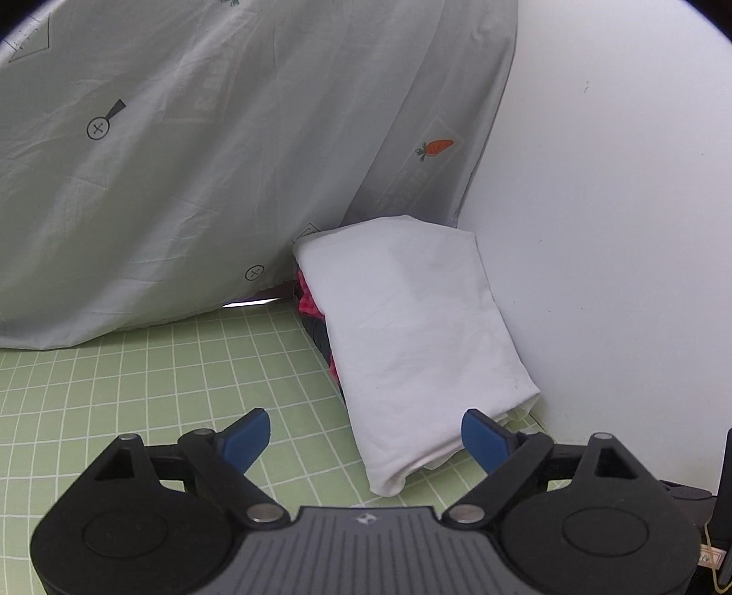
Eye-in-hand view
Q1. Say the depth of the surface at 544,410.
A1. 42.3 cm from the camera.

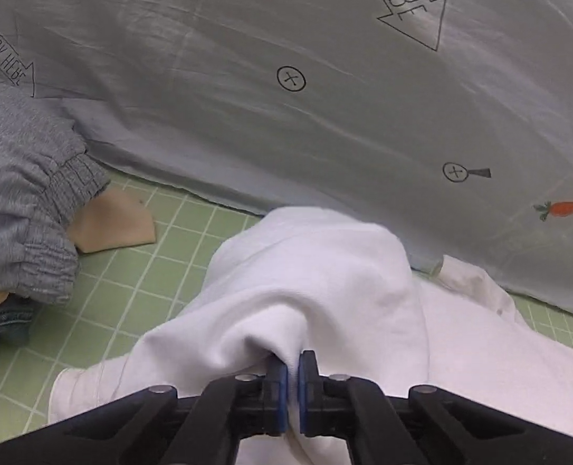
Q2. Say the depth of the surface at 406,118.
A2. 35.9 cm from the camera.

